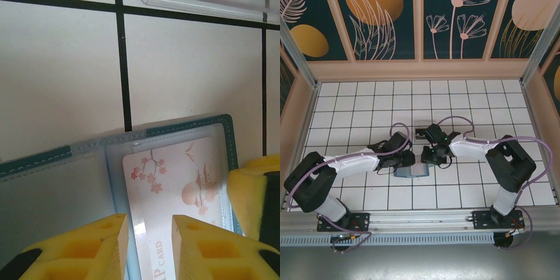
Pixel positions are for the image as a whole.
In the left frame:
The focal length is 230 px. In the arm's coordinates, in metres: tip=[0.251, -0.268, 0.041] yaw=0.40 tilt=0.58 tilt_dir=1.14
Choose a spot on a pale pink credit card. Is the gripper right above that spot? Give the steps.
Pale pink credit card: at (177, 175)
Going straight down, the gripper lands at: (124, 202)
Offset right in the picture ≈ 0.032 m
Offset up in the picture ≈ 0.011 m
Picture right, in the arm's axes = (cos(yaw), sin(yaw)) = (cos(0.40), sin(0.40)) = (0.921, 0.389)
Picture up, in the arm's axes = (-sin(yaw), cos(yaw)) = (-0.389, 0.921)
Move = offset right × picture right + offset up × picture up = 0.032 × (0.921, 0.389) + 0.011 × (-0.389, 0.921) = (0.025, 0.023) m
Goal = tip + move = (0.251, -0.268) + (0.025, 0.023) = (0.276, -0.245) m
Length of the move = √(0.025² + 0.023²) = 0.034 m
Lined up (within 0.02 m)? 0.034 ≥ 0.02, so no
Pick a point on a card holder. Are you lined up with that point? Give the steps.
Card holder: at (31, 192)
Going straight down, the gripper lands at: (124, 202)
Offset right in the picture ≈ -0.044 m
Offset up in the picture ≈ 0.010 m
Picture right, in the arm's axes = (cos(yaw), sin(yaw)) = (cos(0.40), sin(0.40)) = (0.921, 0.389)
Picture up, in the arm's axes = (-sin(yaw), cos(yaw)) = (-0.389, 0.921)
Move = offset right × picture right + offset up × picture up = -0.044 × (0.921, 0.389) + 0.010 × (-0.389, 0.921) = (-0.044, -0.008) m
Goal = tip + move = (0.251, -0.268) + (-0.044, -0.008) = (0.207, -0.276) m
Length of the move = √((-0.044)² + (-0.008)²) = 0.045 m
Lined up (within 0.02 m)? 0.045 ≥ 0.02, so no
